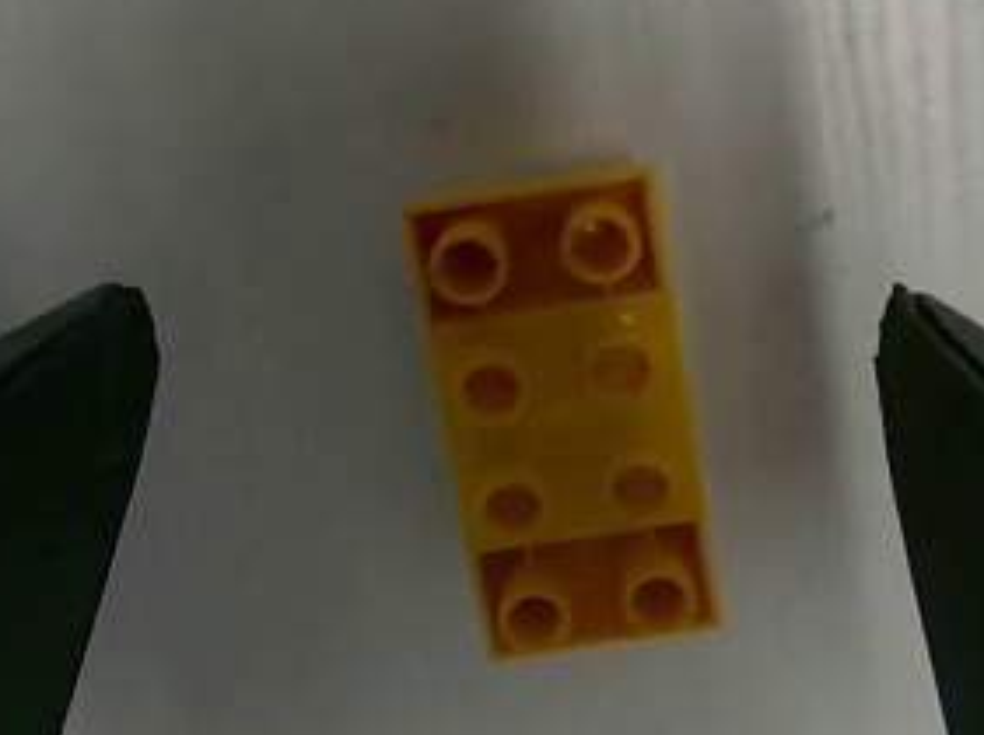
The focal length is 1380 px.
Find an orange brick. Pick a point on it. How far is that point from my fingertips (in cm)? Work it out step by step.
Where the fingertips would meet: at (513, 320), depth ≈ 14.9 cm
Orange brick: at (558, 400), depth ≈ 17.1 cm
Ahead = object depth - fingertip depth = 17.1 - 14.9 = 2.2 cm
Right of the fingertips ≈ 0.5 cm
Down from the fingertips ≈ 1.2 cm
Distance = sqrt(ahead^2 + right^2 + down^2) = sqrt(2.2^2 + 0.5^2 + 1.2^2) = 2.6 cm
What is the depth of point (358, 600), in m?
0.20
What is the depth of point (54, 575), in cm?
12.2
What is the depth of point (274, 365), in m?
0.19
